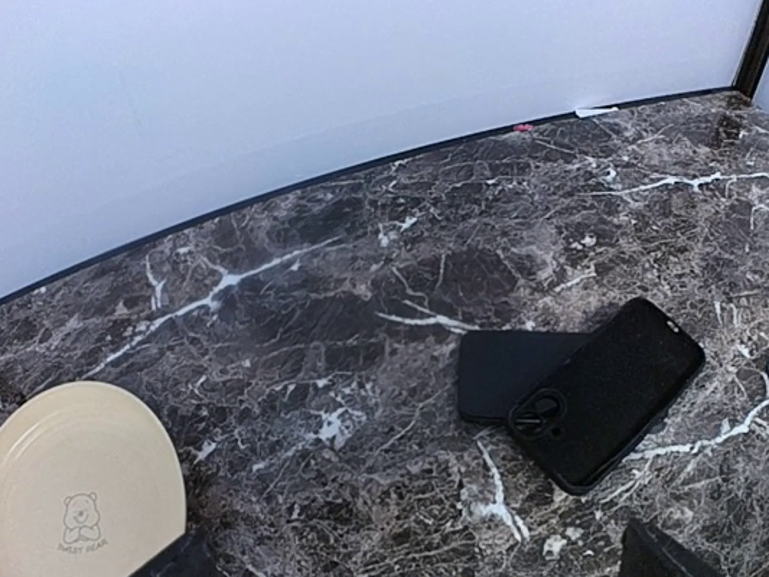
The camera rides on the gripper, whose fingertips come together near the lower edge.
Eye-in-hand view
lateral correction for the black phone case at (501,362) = right
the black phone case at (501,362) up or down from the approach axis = down
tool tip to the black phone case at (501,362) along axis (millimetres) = 227
